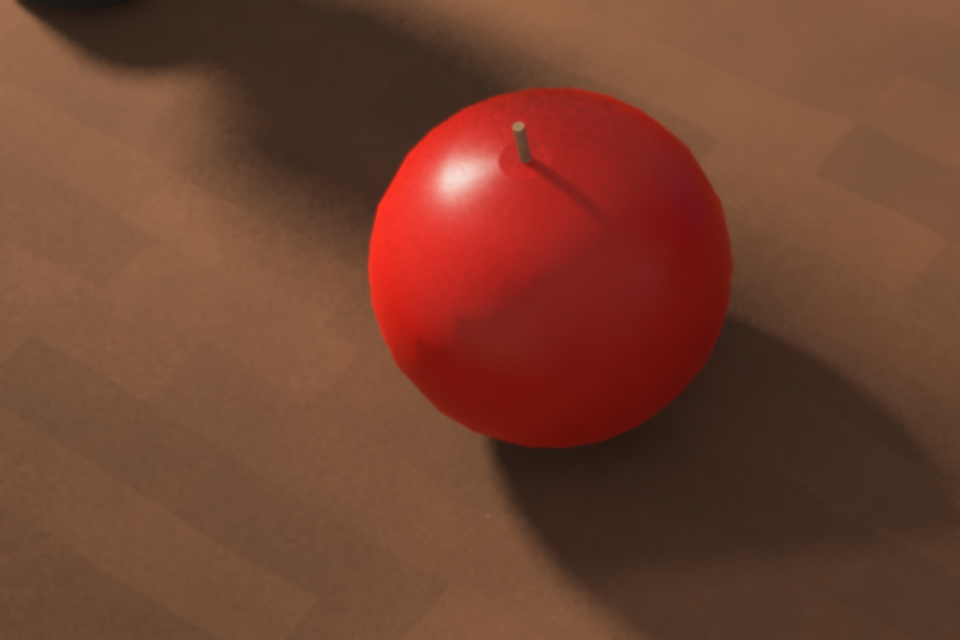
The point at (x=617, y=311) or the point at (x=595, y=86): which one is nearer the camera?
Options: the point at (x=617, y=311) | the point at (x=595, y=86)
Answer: the point at (x=617, y=311)
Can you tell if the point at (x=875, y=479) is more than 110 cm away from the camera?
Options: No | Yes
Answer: No
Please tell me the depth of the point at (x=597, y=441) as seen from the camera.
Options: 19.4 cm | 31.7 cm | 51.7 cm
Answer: 51.7 cm
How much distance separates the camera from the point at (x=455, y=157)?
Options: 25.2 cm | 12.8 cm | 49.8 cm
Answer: 49.8 cm
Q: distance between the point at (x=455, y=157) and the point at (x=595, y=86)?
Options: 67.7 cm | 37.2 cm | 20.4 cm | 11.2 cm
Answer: 11.2 cm
